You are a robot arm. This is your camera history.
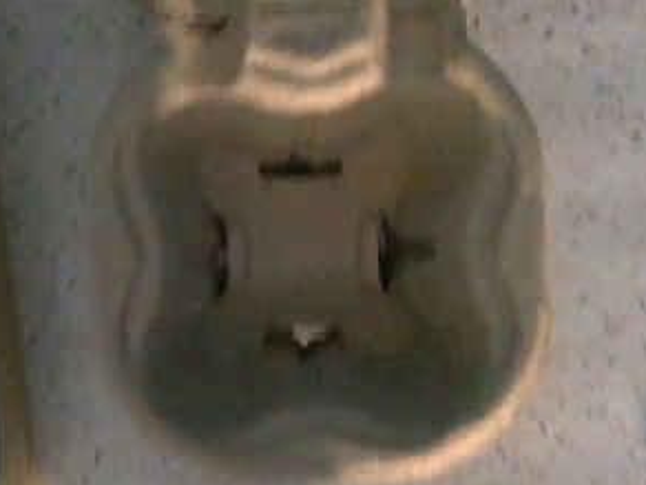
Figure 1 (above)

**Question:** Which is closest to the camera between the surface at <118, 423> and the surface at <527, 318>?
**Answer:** the surface at <527, 318>

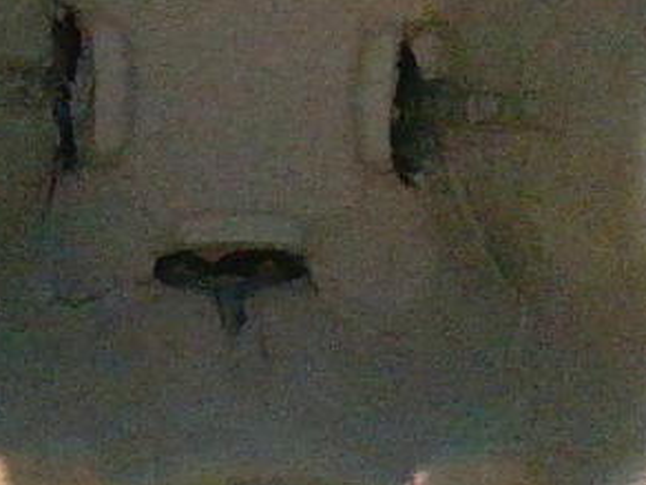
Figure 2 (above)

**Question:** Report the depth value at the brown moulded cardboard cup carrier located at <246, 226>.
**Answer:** ~0.115 metres

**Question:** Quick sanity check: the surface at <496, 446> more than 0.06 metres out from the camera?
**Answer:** yes

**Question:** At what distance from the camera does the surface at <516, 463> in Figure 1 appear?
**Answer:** ~0.288 metres

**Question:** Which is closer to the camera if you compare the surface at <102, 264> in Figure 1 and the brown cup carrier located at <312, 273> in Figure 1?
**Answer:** the surface at <102, 264> in Figure 1

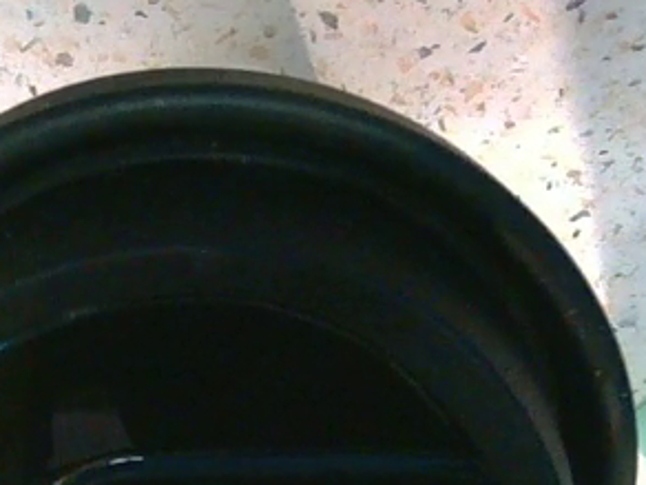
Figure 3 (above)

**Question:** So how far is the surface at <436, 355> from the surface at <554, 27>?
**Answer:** ~0.136 metres

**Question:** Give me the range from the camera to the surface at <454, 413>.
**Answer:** ~0.069 metres

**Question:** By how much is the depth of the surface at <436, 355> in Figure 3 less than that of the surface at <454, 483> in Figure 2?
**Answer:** 0.033 metres

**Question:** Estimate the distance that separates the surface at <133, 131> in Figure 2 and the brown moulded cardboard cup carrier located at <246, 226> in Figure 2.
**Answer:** ~0.019 metres

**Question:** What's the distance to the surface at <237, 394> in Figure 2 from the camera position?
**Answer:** ~0.096 metres

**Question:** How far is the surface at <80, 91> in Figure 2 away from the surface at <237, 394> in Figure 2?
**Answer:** ~0.046 metres

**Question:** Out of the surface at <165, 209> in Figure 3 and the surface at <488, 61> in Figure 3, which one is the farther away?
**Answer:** the surface at <488, 61> in Figure 3

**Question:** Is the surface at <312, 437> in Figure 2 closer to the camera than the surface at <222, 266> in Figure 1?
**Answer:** yes

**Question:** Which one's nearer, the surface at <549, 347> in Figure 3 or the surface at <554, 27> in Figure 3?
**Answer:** the surface at <549, 347> in Figure 3

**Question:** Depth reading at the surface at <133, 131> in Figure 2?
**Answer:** ~0.112 metres

